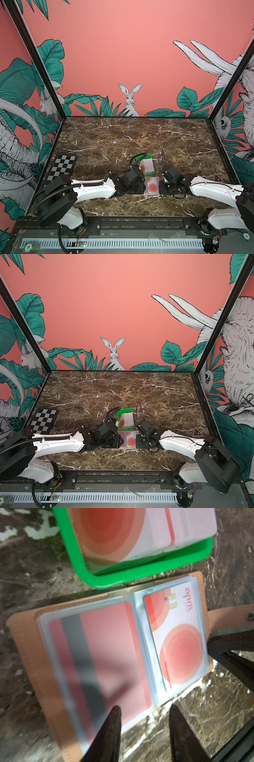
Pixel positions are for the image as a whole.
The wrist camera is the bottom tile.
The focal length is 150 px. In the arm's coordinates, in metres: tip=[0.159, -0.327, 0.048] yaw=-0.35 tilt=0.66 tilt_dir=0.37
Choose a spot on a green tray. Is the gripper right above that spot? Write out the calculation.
Green tray: at (142, 574)
Going straight down, the gripper lands at: (128, 696)
Gap right in the picture ≈ -0.003 m
Gap up in the picture ≈ 0.079 m
Picture right, in the arm's axes = (cos(yaw), sin(yaw)) = (cos(-0.35), sin(-0.35)) = (0.939, -0.343)
Picture up, in the arm's axes = (-sin(yaw), cos(yaw)) = (0.343, 0.939)
Move = gap right × picture right + gap up × picture up = -0.003 × (0.939, -0.343) + 0.079 × (0.343, 0.939) = (0.024, 0.075) m
Goal = tip + move = (0.159, -0.327) + (0.024, 0.075) = (0.183, -0.252) m
Length of the move = √(0.024² + 0.075²) = 0.079 m
Lined up (within 0.02 m)? 0.079 ≥ 0.02, so no
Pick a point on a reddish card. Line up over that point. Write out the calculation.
Reddish card: at (110, 654)
Going straight down, the gripper lands at: (128, 696)
Gap right in the picture ≈ -0.014 m
Gap up in the picture ≈ 0.032 m
Picture right, in the arm's axes = (cos(yaw), sin(yaw)) = (cos(-0.35), sin(-0.35)) = (0.939, -0.343)
Picture up, in the arm's axes = (-sin(yaw), cos(yaw)) = (0.343, 0.939)
Move = gap right × picture right + gap up × picture up = -0.014 × (0.939, -0.343) + 0.032 × (0.343, 0.939) = (-0.002, 0.035) m
Goal = tip + move = (0.159, -0.327) + (-0.002, 0.035) = (0.157, -0.292) m
Length of the move = √((-0.002)² + 0.035²) = 0.035 m
Already lined up (within 0.02 m)? 0.035 ≥ 0.02, so no
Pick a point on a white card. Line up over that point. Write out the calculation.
White card: at (179, 645)
Going straight down, the gripper lands at: (128, 696)
Gap right in the picture ≈ 0.051 m
Gap up in the picture ≈ 0.032 m
Picture right, in the arm's axes = (cos(yaw), sin(yaw)) = (cos(-0.35), sin(-0.35)) = (0.939, -0.343)
Picture up, in the arm's axes = (-sin(yaw), cos(yaw)) = (0.343, 0.939)
Move = gap right × picture right + gap up × picture up = 0.051 × (0.939, -0.343) + 0.032 × (0.343, 0.939) = (0.059, 0.013) m
Goal = tip + move = (0.159, -0.327) + (0.059, 0.013) = (0.218, -0.314) m
Length of the move = √(0.059² + 0.013²) = 0.060 m
Already lined up (within 0.02 m)? 0.060 ≥ 0.02, so no
